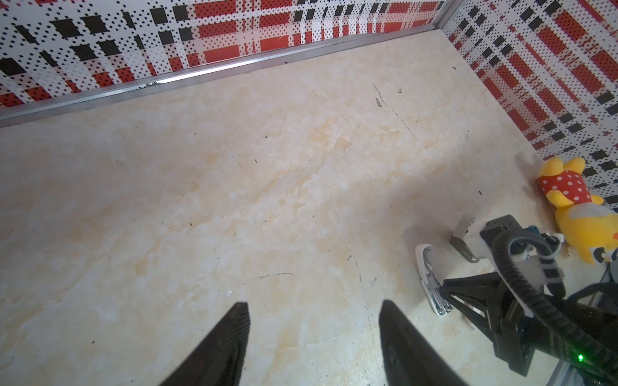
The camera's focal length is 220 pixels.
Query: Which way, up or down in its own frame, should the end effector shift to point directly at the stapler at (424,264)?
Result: The gripper should go down.
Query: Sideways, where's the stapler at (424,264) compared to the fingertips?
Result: Best guess: 0.181m right.
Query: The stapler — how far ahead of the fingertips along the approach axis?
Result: 0.201m ahead.
